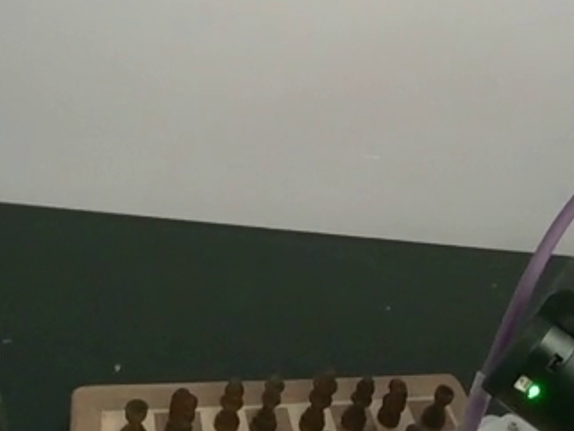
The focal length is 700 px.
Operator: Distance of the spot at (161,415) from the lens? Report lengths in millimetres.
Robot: approximately 467 millimetres
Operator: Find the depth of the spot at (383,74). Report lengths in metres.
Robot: approximately 0.660 metres
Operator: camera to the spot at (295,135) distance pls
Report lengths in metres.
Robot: approximately 0.687 metres
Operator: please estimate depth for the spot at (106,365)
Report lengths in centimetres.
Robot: approximately 52.6 centimetres
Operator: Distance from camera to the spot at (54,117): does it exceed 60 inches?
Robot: no
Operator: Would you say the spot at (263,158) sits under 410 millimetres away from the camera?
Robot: no
